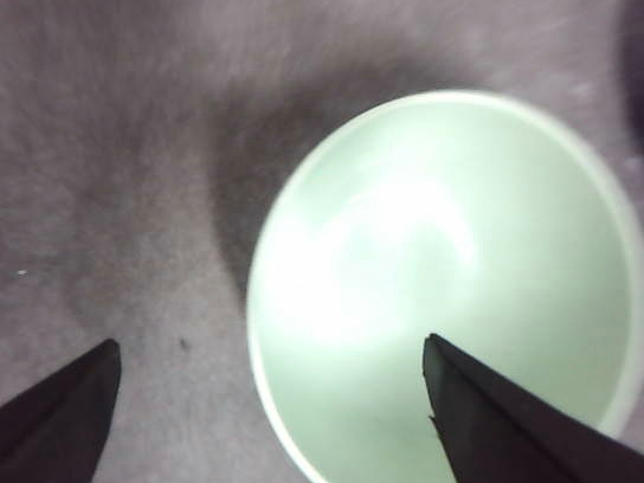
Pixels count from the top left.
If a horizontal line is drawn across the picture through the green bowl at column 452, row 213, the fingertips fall below it.
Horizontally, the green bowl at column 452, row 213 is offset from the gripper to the right.
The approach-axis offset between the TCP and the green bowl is 9.3 centimetres.
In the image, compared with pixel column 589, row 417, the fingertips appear higher.
